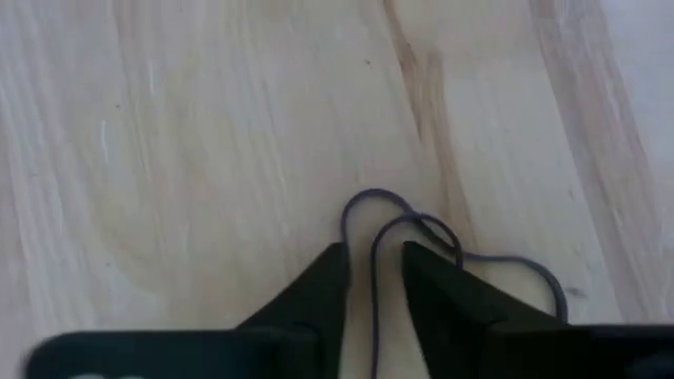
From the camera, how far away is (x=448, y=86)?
0.344ft

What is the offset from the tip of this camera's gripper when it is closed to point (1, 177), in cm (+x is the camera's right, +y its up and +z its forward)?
(-12.0, 2.4, 0.0)

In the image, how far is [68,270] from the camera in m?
0.107

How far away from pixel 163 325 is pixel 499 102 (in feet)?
0.406

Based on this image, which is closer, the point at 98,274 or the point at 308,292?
the point at 308,292

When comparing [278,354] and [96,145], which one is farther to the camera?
[96,145]

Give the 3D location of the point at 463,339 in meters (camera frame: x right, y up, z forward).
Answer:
(0.024, -0.028, 0.064)

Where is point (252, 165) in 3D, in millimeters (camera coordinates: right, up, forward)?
(-27, 9, 106)

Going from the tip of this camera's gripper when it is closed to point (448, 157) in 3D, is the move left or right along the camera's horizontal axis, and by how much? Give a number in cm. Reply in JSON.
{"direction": "right", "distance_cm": 2.3}

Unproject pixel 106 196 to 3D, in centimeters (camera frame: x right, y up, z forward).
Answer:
(-7.4, -0.1, 10.8)

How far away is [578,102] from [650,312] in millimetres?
64

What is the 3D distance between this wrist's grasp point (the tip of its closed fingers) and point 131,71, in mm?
98

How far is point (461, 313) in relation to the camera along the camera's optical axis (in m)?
0.065

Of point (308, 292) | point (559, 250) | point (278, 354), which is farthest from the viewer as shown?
point (559, 250)

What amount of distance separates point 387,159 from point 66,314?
0.364ft

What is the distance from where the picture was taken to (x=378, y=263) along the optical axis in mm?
102

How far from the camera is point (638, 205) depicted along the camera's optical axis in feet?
0.327

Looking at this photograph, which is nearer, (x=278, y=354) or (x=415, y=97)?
(x=278, y=354)

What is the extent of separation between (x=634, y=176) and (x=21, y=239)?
7.51 inches

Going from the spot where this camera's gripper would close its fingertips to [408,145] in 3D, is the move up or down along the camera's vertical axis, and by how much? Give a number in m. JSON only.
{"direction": "up", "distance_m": 0.034}

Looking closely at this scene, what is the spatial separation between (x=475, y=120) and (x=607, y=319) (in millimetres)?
69

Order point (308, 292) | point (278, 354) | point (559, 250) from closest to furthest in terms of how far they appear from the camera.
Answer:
point (278, 354) < point (308, 292) < point (559, 250)

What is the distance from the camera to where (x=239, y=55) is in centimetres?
10.9

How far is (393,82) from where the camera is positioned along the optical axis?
0.347 feet

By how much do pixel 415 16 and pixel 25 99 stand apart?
5.12 inches

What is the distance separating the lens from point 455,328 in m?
0.068

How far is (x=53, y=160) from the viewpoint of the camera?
11.0cm
